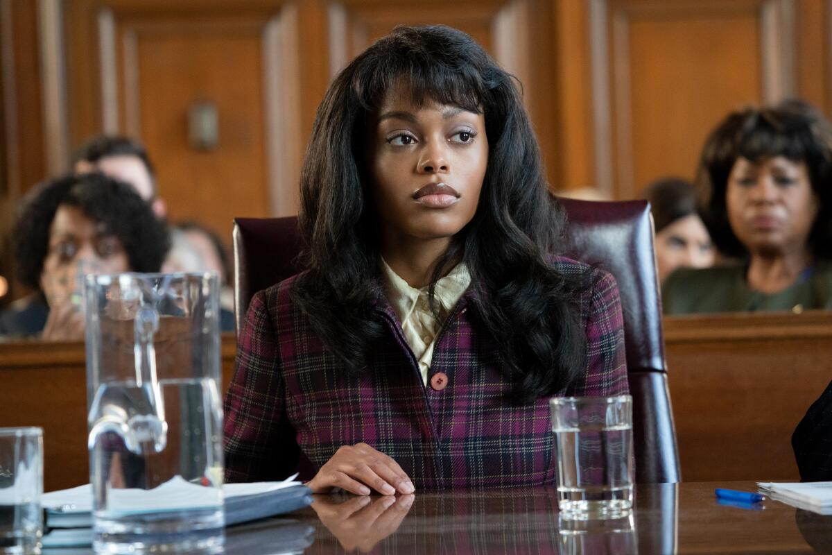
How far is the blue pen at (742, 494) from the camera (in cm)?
300.5
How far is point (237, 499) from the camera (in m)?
2.95
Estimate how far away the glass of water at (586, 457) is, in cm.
296.2
